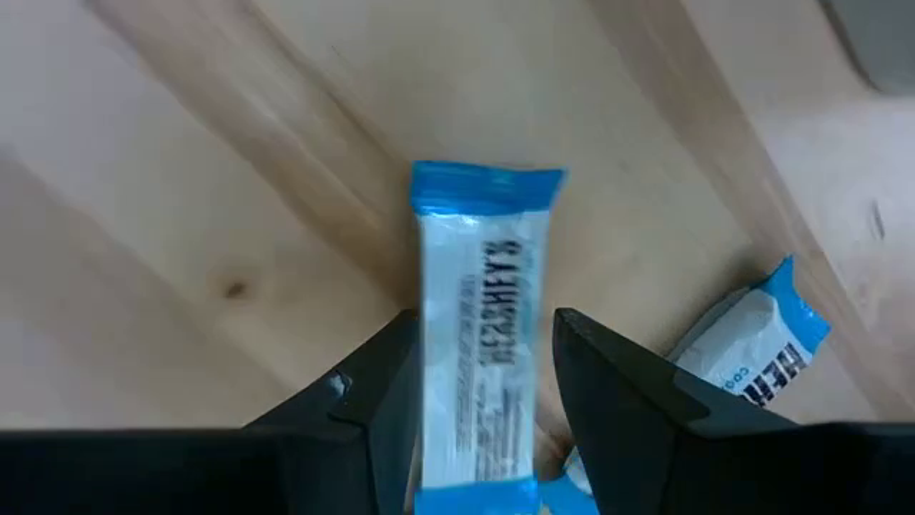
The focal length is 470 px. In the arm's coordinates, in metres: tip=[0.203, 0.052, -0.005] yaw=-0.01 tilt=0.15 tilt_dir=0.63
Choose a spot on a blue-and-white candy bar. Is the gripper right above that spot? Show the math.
Blue-and-white candy bar: at (486, 344)
Going straight down, the gripper lands at: (502, 334)
Gap right in the image ≈ -0.004 m
Gap up in the image ≈ -0.001 m
Image right, in the arm's axes = (cos(yaw), sin(yaw)) = (cos(-0.01), sin(-0.01)) = (1.000, -0.010)
Image up, in the arm's axes = (-sin(yaw), cos(yaw)) = (0.010, 1.000)
Move = gap right * image right + gap up * image up = -0.004 * (1.000, -0.010) + (-0.001) * (0.010, 1.000) = (-0.004, -0.001) m
Goal = tip + move = (0.203, 0.052) + (-0.004, -0.001) = (0.199, 0.051) m
Distance to move = sqrt((-0.004)^2 + (-0.001)^2) = 0.004 m
Lined up (within 0.02 m)? 0.004 < 0.02, so yes
